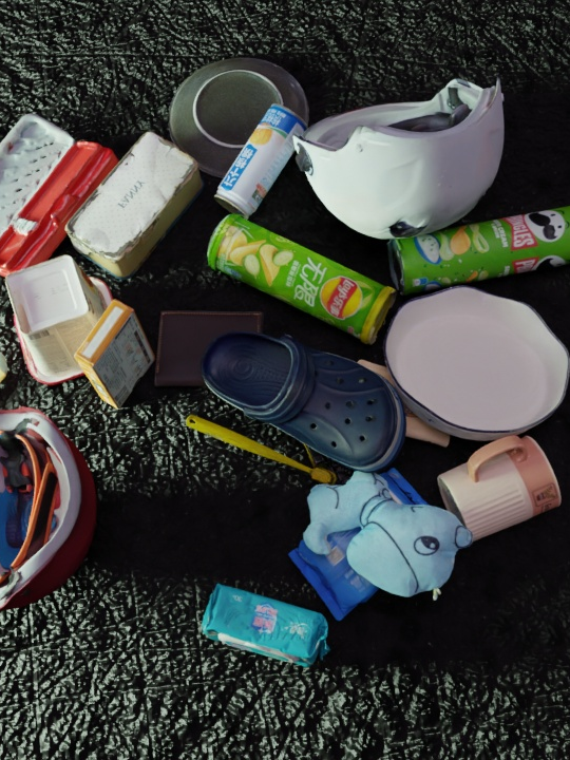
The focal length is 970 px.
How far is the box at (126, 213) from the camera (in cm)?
116.4
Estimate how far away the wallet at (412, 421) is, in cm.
107.7
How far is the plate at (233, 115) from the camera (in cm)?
122.1
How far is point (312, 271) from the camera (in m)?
1.08
